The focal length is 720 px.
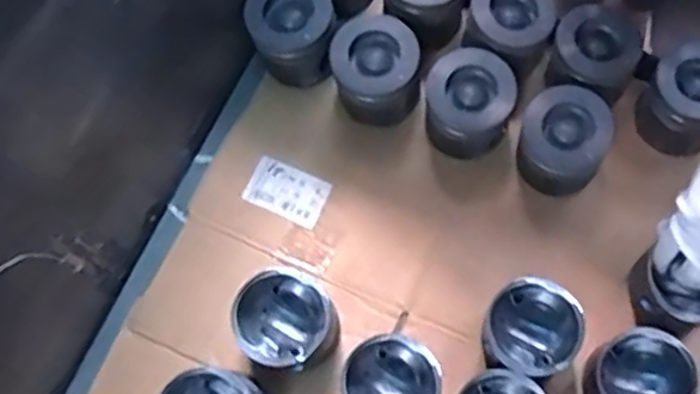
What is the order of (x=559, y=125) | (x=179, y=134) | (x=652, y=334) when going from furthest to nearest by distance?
(x=179, y=134), (x=559, y=125), (x=652, y=334)

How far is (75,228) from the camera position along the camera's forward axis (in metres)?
0.631

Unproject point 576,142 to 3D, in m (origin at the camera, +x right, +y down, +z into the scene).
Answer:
(0.211, -0.051, 0.658)

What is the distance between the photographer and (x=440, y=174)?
0.736 metres

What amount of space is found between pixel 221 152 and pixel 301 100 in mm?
98

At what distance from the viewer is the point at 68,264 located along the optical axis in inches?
25.09

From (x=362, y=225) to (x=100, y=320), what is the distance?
263mm

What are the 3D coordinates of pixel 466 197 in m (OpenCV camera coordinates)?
(0.118, 0.001, 0.721)

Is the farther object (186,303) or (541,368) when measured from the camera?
(186,303)

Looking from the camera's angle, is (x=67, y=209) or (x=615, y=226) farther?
(x=615, y=226)

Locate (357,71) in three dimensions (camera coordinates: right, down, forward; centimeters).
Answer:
(1.0, -11.9, 70.5)

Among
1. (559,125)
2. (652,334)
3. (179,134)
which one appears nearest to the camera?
(652,334)

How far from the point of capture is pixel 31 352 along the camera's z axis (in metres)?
0.650

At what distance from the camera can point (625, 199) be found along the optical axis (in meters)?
0.701

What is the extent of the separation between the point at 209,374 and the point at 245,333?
0.153ft

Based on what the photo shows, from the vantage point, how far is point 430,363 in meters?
0.605

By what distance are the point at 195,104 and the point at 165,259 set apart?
15.5 cm

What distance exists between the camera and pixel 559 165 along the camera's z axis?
25.79 inches

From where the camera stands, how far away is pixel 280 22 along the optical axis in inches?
29.07

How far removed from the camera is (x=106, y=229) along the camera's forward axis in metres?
0.677

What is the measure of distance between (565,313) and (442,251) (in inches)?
5.37

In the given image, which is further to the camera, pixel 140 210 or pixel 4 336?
pixel 140 210

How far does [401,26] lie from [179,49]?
20.5 centimetres
